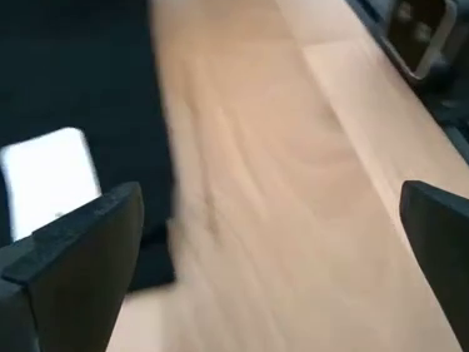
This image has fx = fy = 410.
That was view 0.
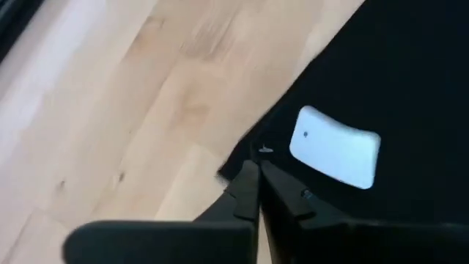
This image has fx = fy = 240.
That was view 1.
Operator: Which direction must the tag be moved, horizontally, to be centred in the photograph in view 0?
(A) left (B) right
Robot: B
